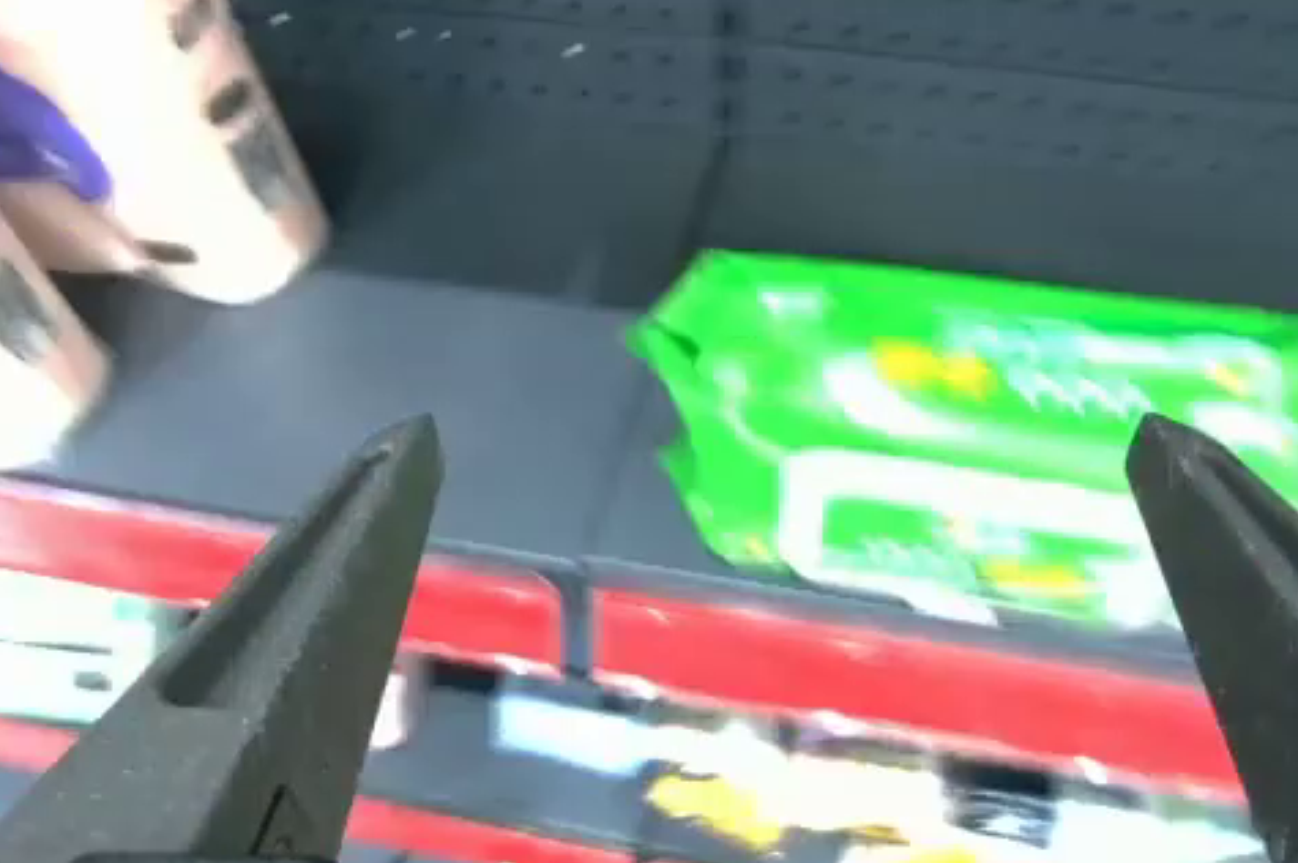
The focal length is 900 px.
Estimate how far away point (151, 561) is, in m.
0.37
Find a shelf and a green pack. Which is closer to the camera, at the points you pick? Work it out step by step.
Shelf: at (413, 356), depth ≈ 40.6 cm
Green pack: at (1015, 451), depth ≈ 25.8 cm
Depths: 25.8 < 40.6
Closer to the camera: green pack
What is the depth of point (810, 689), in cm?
35.7
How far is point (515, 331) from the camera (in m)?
0.41
